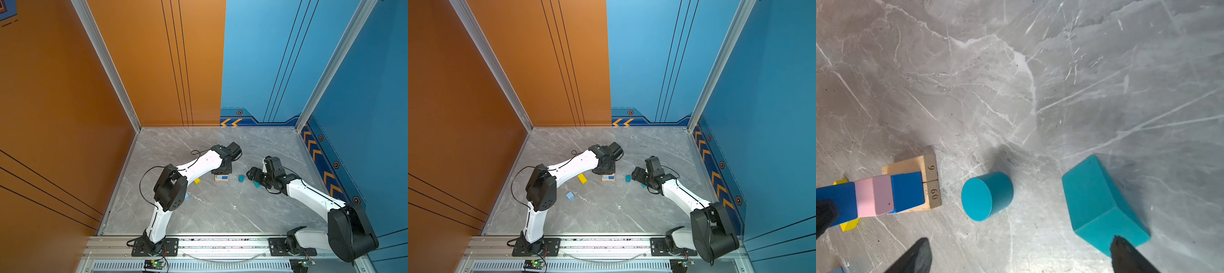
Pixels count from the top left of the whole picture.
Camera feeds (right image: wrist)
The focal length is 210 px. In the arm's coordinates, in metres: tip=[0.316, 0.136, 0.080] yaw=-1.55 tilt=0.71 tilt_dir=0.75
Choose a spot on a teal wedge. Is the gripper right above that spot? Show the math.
Teal wedge: pixel (1094, 203)
Spot straight below the gripper: (1064, 205)
Offset right in the picture ≈ 0.025 m
Offset up in the picture ≈ 0.010 m
Picture right, in the arm's axes = (cos(yaw), sin(yaw)) = (cos(-1.55), sin(-1.55)) = (0.021, -1.000)
Picture up, in the arm's axes = (-sin(yaw), cos(yaw)) = (1.000, 0.021)
Move = offset right * picture right + offset up * picture up = 0.025 * (0.021, -1.000) + 0.010 * (1.000, 0.021) = (0.011, -0.025) m
Target = tip + move = (0.316, 0.136) + (0.011, -0.025) = (0.327, 0.111) m
Length of the move = sqrt(0.011^2 + (-0.025)^2) = 0.027 m
Lined up (within 0.02 m)? 0.027 >= 0.02, so no
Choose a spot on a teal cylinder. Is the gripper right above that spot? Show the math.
Teal cylinder: pixel (986, 196)
Spot straight below the gripper: (1064, 205)
Offset right in the picture ≈ -0.048 m
Offset up in the picture ≈ 0.008 m
Picture right, in the arm's axes = (cos(yaw), sin(yaw)) = (cos(-1.55), sin(-1.55)) = (0.021, -1.000)
Picture up, in the arm's axes = (-sin(yaw), cos(yaw)) = (1.000, 0.021)
Move = offset right * picture right + offset up * picture up = -0.048 * (0.021, -1.000) + 0.008 * (1.000, 0.021) = (0.007, 0.048) m
Target = tip + move = (0.316, 0.136) + (0.007, 0.048) = (0.323, 0.184) m
Length of the move = sqrt(0.007^2 + 0.048^2) = 0.049 m
Lined up (within 0.02 m)? 0.049 >= 0.02, so no
